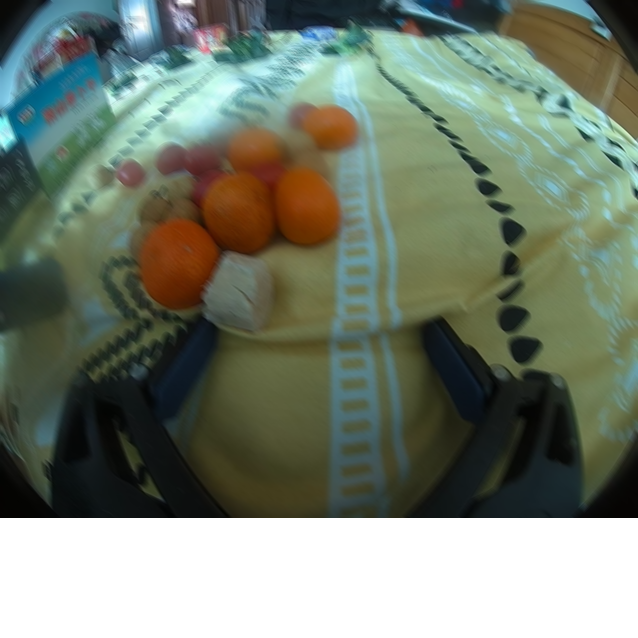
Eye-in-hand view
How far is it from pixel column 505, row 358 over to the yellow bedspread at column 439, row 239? roughly 2.5 in
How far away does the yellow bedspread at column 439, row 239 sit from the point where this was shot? roughly 4.2 in
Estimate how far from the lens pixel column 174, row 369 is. roughly 2.5 in
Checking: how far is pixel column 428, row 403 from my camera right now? roughly 2.8 in
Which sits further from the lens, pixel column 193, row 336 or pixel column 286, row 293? pixel column 286, row 293
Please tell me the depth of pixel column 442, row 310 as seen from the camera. roughly 3.5 in
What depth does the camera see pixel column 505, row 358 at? roughly 2.8 in
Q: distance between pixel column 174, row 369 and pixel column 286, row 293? roughly 2.2 in
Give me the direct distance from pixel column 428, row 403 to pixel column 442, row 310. roughly 1.5 in
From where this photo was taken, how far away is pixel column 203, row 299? roughly 3.4 in
